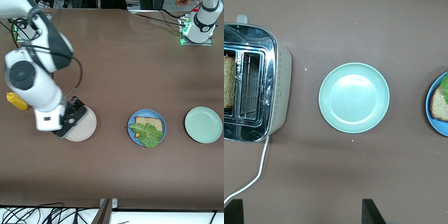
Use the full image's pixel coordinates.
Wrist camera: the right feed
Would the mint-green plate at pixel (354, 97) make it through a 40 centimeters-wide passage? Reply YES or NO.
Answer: YES
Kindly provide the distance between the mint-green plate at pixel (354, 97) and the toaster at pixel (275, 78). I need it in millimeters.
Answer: Around 254 millimeters, point to point.
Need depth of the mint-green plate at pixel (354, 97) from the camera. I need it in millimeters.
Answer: The mint-green plate at pixel (354, 97) sits about 584 millimeters away.
